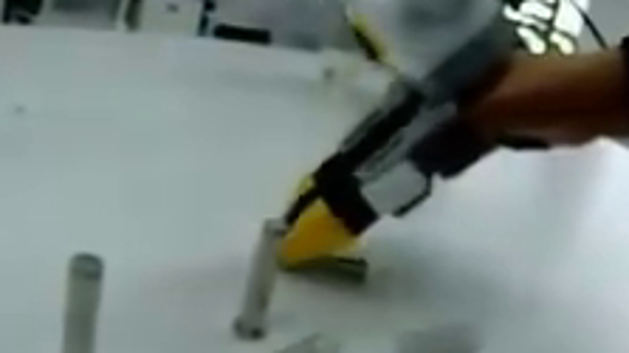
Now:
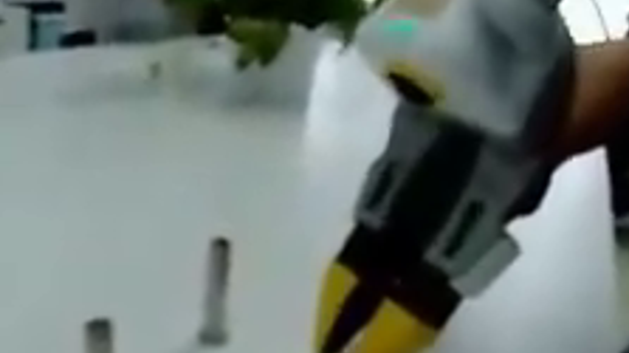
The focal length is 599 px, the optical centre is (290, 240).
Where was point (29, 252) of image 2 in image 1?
[192, 193]
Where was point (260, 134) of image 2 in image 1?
hidden
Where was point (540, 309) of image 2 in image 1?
out of view
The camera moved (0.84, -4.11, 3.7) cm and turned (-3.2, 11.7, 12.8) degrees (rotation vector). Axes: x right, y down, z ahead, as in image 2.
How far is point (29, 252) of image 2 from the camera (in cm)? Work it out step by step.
In image 1: (192, 193)
Lens distortion: too large to triangulate
Depth ≈ 38.8 cm
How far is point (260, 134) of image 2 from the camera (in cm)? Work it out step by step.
In image 1: hidden, so can't triangulate
Depth ≈ 75.1 cm
